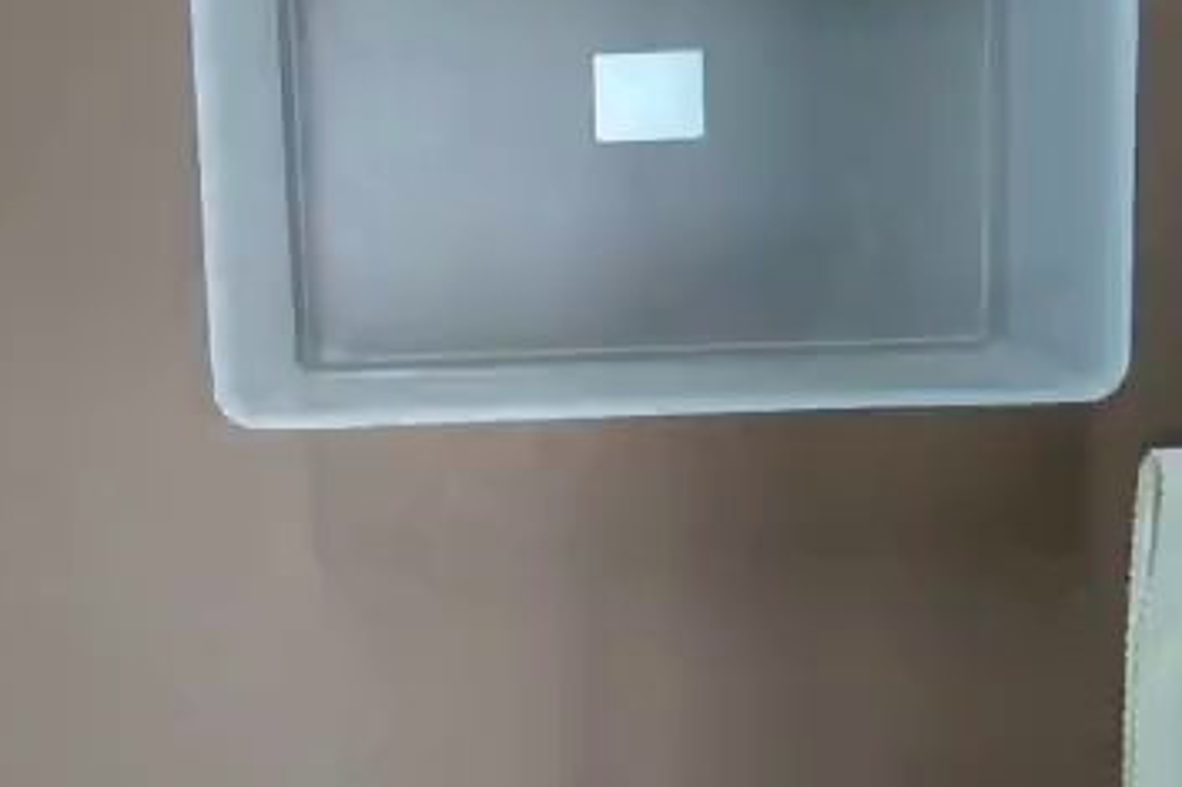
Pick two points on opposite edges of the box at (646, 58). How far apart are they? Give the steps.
Actual size ≈ 32.5 cm
Endpoints: (199, 79), (1132, 37)
Apparent size = √((1132 - 199)² + (79 - 37)²) = 934 px
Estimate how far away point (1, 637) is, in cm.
58.3
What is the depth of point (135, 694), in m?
0.58
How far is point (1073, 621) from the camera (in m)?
0.57
